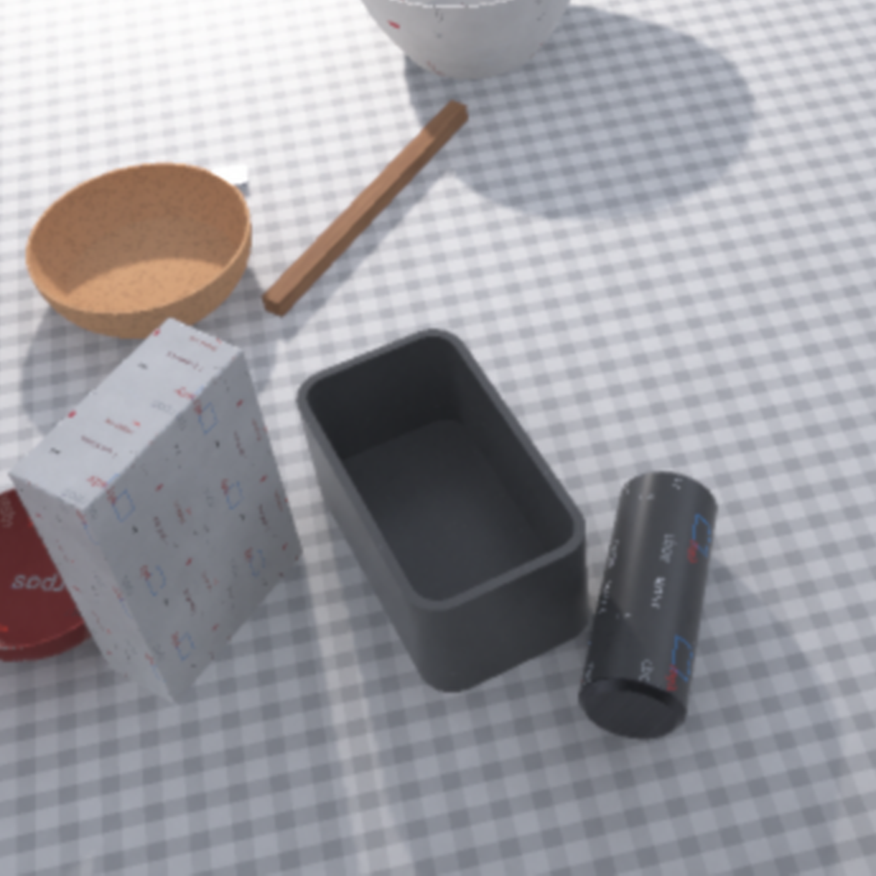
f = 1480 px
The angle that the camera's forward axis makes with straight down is 40°.
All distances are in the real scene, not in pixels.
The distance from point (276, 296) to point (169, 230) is 11 cm.
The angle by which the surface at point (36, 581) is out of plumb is 90°.
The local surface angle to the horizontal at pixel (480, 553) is 0°.
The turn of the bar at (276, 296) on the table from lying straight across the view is 57°.
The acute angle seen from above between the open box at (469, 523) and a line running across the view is 65°.
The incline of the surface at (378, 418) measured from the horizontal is 90°.
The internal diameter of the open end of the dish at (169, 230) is 14 cm.
